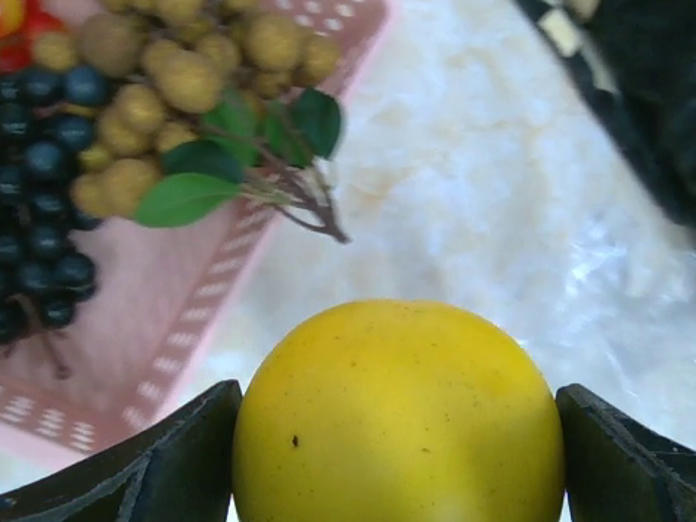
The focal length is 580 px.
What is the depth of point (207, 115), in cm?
26.5
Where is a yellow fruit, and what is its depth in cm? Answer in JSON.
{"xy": [398, 456], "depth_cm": 10.4}
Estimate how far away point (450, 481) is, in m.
0.103
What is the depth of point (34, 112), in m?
0.266
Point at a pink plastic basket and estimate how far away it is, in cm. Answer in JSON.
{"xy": [133, 345], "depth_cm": 32.3}
